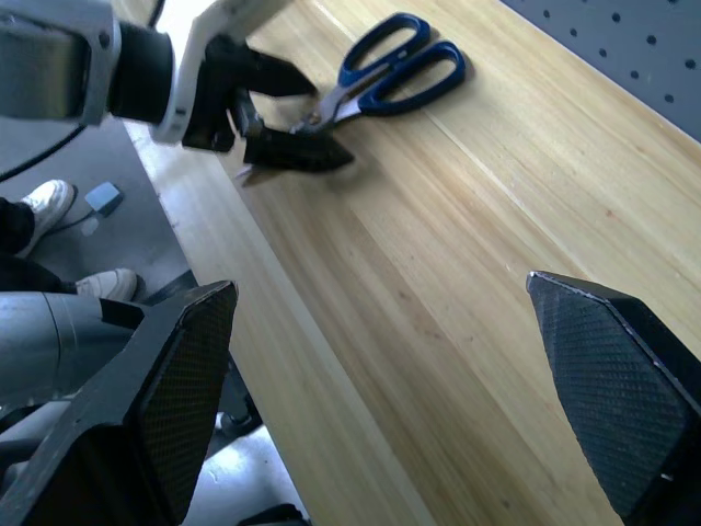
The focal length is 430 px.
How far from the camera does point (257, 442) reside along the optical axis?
0.884 meters

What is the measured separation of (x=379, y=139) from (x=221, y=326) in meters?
0.225

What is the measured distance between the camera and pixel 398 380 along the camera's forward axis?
0.228 metres

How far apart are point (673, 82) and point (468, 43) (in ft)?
0.420

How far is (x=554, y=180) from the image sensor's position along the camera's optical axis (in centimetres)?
24.5

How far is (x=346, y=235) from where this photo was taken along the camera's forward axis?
10.48 inches

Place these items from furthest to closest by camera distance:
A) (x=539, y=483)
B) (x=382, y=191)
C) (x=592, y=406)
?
(x=382, y=191), (x=539, y=483), (x=592, y=406)

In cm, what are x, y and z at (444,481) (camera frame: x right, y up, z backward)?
(5.0, -10.8, -20.6)

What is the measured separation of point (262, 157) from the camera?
265mm

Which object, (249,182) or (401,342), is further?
(249,182)

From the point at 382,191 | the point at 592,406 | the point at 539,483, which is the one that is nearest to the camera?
the point at 592,406

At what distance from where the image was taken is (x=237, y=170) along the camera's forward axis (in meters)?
0.308

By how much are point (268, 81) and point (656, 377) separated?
0.896 ft

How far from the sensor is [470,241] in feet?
0.795

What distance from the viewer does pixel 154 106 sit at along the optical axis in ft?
0.795

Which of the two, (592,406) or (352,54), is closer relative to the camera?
(592,406)

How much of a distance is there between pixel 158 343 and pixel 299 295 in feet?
0.630

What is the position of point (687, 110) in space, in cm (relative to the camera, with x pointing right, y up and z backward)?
(19.1, 8.2, -23.4)

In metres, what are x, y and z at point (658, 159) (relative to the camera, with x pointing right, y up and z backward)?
(0.177, 0.055, -0.236)

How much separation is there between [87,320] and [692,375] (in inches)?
17.28

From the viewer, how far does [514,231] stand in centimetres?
23.8

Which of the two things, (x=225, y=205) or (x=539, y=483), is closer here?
(x=539, y=483)

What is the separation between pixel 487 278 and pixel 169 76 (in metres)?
0.207
